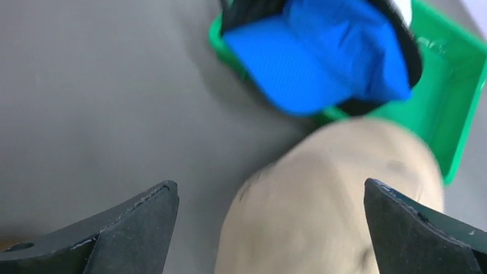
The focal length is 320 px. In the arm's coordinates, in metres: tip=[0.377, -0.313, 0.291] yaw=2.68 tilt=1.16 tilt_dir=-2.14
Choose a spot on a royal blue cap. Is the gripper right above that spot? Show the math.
Royal blue cap: at (322, 54)
Going straight down, the gripper lands at: (218, 219)
Gap right in the image ≈ 0.108 m
Gap up in the image ≈ 0.190 m
Image right, in the arm's axes = (cos(yaw), sin(yaw)) = (cos(2.68), sin(2.68)) = (-0.895, 0.445)
Image up, in the arm's axes = (-sin(yaw), cos(yaw)) = (-0.445, -0.895)
Move = gap right × image right + gap up × image up = 0.108 × (-0.895, 0.445) + 0.190 × (-0.445, -0.895) = (-0.181, -0.122) m
Target = tip + move = (0.377, -0.313) + (-0.181, -0.122) = (0.196, -0.435) m
Distance to move = √((-0.181)² + (-0.122)²) = 0.218 m
Lined up (within 0.02 m)? 0.218 ≥ 0.02, so no
